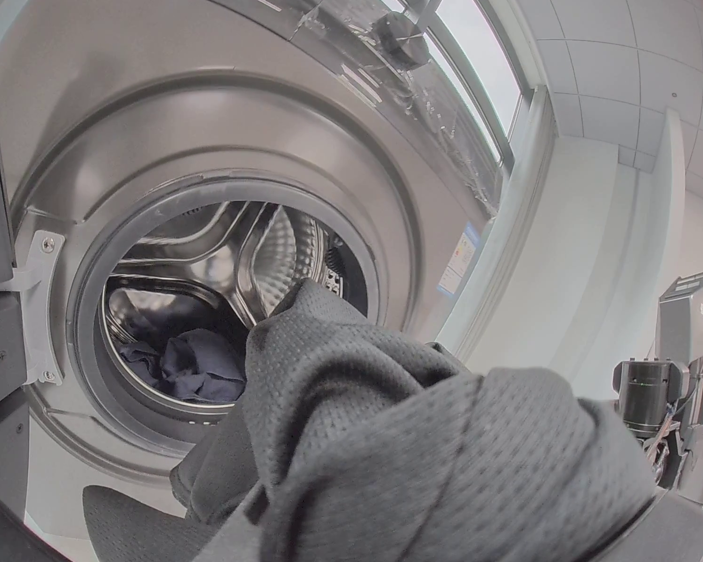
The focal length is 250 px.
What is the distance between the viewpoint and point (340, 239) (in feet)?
0.828

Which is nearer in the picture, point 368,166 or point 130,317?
point 368,166

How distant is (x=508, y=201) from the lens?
1776 mm

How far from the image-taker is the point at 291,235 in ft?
1.700

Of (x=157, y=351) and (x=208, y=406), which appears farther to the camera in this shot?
(x=157, y=351)

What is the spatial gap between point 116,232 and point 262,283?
386 millimetres

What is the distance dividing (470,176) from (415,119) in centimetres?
11.9

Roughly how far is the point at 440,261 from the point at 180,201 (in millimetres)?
304

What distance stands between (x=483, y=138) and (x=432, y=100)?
0.137m

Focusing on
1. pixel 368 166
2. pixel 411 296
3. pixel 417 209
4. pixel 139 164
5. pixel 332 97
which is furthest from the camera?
pixel 411 296

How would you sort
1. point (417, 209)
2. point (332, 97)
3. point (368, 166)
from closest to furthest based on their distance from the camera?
point (332, 97) → point (368, 166) → point (417, 209)

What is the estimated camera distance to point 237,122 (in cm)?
14.6

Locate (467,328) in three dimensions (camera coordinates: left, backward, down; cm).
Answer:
(-90.2, -180.2, 35.2)

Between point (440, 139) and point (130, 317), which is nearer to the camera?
point (440, 139)

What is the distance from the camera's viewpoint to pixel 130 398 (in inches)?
7.09

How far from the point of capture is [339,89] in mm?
170

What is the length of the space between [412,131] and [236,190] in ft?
0.581

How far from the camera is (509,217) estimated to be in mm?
1750

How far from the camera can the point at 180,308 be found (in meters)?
0.411

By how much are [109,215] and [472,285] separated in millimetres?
1999

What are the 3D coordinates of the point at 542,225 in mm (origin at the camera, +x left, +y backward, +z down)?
(-1830, -2041, -564)

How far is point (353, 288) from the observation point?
29.3 cm

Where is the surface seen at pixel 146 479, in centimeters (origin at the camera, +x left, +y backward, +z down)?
(23.7, -16.9, 23.0)
